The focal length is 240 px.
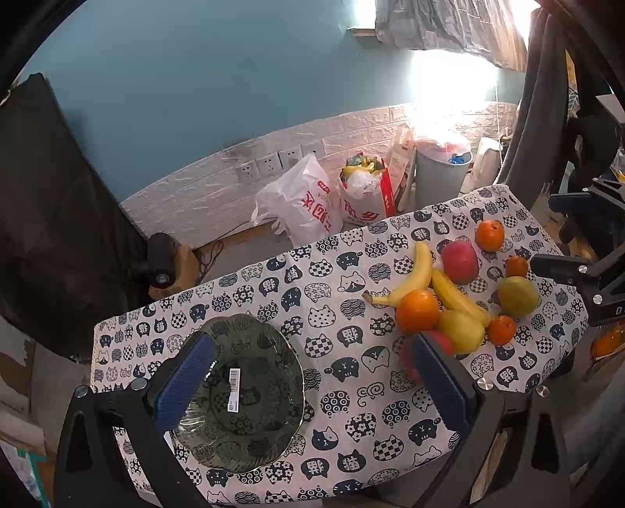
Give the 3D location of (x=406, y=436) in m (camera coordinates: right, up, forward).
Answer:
(0.126, -0.227, 0.236)

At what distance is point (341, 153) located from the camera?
863 mm

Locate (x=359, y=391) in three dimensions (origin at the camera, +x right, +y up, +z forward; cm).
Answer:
(6.6, -17.4, 28.8)

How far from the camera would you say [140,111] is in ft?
1.67

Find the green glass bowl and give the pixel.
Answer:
(273, 449)

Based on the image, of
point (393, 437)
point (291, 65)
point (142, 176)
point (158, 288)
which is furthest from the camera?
point (158, 288)

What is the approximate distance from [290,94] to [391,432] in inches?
35.06

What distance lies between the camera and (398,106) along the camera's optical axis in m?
0.74

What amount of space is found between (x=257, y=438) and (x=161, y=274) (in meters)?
0.73

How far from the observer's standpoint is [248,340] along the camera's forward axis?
15.01 inches

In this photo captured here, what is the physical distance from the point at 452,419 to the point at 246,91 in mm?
845

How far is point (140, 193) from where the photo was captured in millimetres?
736

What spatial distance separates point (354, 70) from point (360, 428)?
0.94 metres

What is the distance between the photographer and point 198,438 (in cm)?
28.3

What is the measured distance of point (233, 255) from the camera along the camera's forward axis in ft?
3.31

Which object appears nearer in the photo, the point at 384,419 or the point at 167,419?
the point at 167,419

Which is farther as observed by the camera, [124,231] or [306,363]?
[124,231]

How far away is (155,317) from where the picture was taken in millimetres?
427
